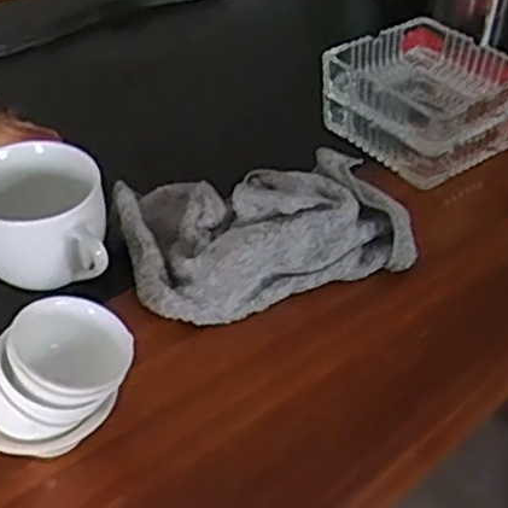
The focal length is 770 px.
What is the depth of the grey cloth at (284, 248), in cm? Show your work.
Opposite edges: (130, 263), (410, 217)
True size ≈ 18.2 cm
Size in the image = √((410 − 130)² + (263 − 217)²) = 284 px
Depth = focal length × true size / size in the image = 770 × 18.2 / 284 = 49.3 cm
